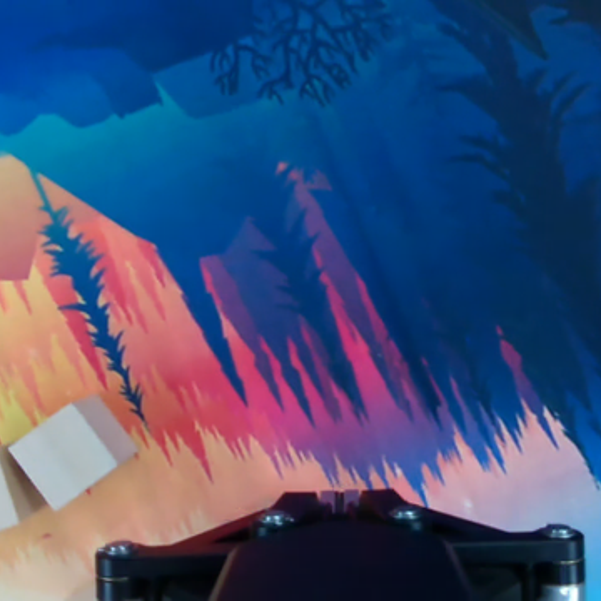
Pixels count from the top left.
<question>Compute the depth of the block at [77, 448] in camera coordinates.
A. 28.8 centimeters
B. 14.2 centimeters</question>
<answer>A. 28.8 centimeters</answer>
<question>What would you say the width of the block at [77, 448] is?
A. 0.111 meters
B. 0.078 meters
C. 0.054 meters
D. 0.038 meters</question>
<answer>D. 0.038 meters</answer>
